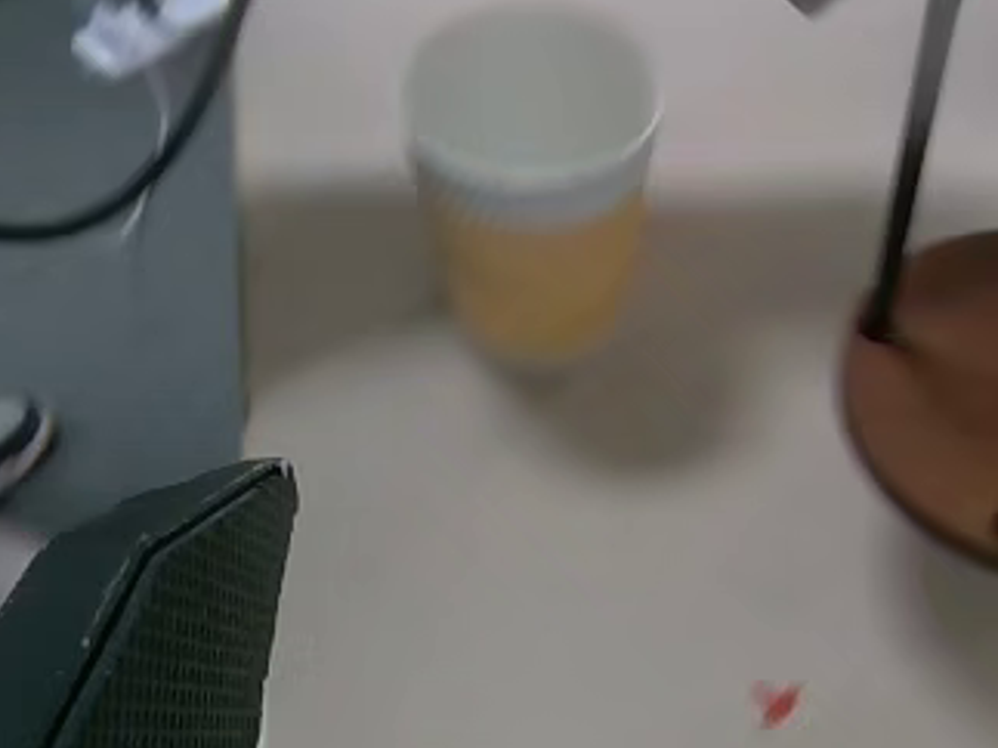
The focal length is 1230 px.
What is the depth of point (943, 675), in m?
0.318
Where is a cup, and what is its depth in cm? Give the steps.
Position in the image: (536, 112)
Edges: (421, 185), (644, 185)
Size in the image = 644 − 421 = 223 px
Real size ≈ 6.2 cm
Distance from the camera = focal length × real size ÷ size in the image = 1230 × 6.2 ÷ 223 = 34.2 cm
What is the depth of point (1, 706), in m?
0.065
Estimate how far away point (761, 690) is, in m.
0.316
